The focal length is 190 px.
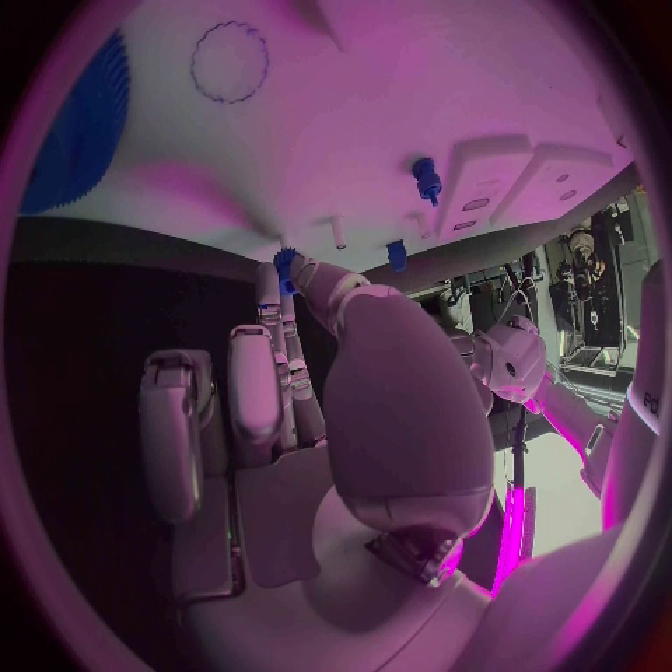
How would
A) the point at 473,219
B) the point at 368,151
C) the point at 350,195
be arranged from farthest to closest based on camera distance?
the point at 473,219 > the point at 350,195 > the point at 368,151

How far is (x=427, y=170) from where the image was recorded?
0.275 feet

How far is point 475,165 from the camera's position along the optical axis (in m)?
0.073

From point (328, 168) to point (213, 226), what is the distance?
73mm

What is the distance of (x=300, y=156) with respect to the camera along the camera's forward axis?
0.234 feet

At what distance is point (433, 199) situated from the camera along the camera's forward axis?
8.9 centimetres

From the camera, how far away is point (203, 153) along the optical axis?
5.2 centimetres

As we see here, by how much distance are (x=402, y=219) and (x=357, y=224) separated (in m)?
0.042

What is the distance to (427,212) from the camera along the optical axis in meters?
0.139

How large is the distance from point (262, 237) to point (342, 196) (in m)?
0.062

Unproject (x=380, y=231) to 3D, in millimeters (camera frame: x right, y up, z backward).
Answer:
(46, 78, -163)

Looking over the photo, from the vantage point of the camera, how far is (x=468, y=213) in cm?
12.7

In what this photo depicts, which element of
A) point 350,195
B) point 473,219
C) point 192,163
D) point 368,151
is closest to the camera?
point 192,163

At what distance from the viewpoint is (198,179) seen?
0.062m

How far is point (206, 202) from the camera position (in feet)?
0.249

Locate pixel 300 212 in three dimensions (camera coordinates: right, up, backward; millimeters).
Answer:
(-20, 64, -112)

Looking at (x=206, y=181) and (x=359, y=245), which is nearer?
(x=206, y=181)

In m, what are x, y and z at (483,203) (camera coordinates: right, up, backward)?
(0.127, 0.088, -0.111)

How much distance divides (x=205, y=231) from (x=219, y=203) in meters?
0.025

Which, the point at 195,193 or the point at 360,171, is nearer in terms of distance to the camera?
the point at 195,193

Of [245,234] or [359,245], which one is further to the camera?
[359,245]

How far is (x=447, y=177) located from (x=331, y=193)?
0.260 ft
